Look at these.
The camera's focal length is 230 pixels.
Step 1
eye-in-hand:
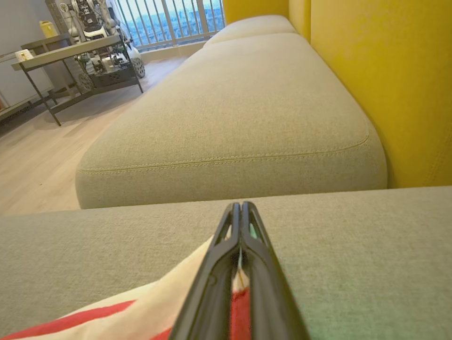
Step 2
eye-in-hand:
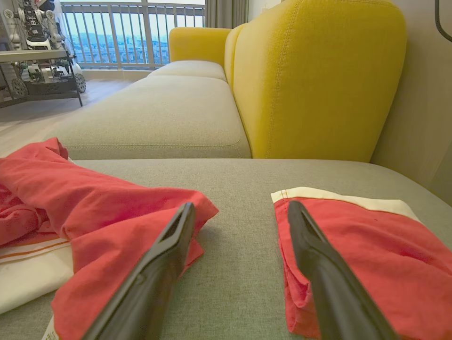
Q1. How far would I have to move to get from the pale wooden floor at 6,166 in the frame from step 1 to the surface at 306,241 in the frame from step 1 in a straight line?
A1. My estimate is 1.85 m.

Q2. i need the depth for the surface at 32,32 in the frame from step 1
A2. 2.56 m.

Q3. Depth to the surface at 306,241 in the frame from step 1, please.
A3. It's about 0.14 m away.

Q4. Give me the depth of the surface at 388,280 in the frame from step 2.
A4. It's about 0.16 m away.

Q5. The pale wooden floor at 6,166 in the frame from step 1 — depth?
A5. About 1.40 m.

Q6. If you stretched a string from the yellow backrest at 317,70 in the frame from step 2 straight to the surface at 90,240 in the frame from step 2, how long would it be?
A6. It's about 0.50 m.

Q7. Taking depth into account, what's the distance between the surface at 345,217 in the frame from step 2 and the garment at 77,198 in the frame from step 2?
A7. Around 0.23 m.

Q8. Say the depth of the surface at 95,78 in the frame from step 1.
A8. The camera is 2.46 m from the surface at 95,78 in the frame from step 1.

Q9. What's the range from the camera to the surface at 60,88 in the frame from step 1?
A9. 2.56 m or so.

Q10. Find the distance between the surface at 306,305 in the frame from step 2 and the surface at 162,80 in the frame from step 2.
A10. My estimate is 1.34 m.

